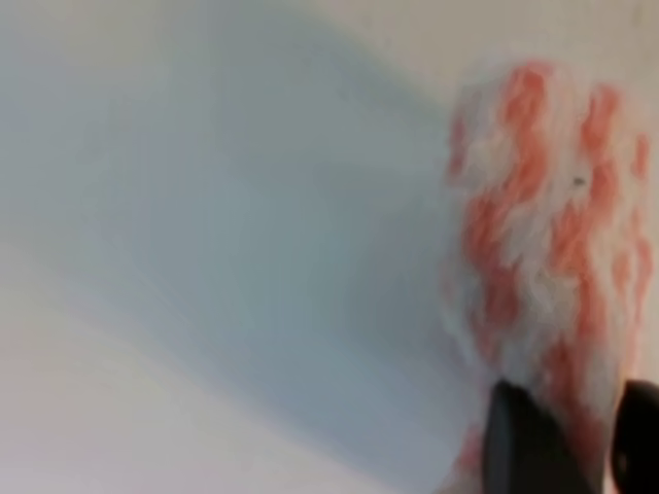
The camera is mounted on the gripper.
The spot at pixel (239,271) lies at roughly 0.18 m from the camera.
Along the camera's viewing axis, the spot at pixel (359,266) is 0.18 m out.
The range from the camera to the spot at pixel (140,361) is 0.19 m.
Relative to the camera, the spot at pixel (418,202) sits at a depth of 0.18 m.
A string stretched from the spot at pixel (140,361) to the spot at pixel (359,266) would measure 0.07 m.
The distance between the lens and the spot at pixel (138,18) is 0.18 m.
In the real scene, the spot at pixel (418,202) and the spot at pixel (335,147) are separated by 0.03 m, point to point.
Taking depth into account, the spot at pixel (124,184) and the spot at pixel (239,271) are 0.04 m apart.
